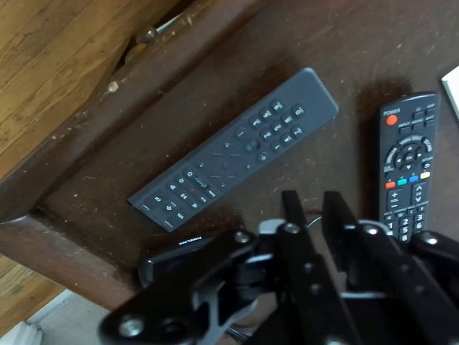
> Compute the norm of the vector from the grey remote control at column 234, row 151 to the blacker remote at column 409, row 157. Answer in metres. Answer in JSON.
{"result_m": 0.145}
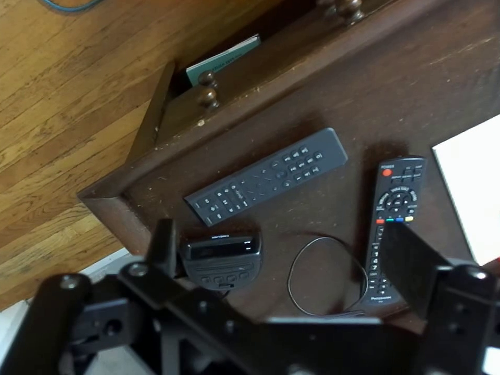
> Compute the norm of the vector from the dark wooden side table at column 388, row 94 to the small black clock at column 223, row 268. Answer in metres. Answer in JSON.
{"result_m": 0.256}
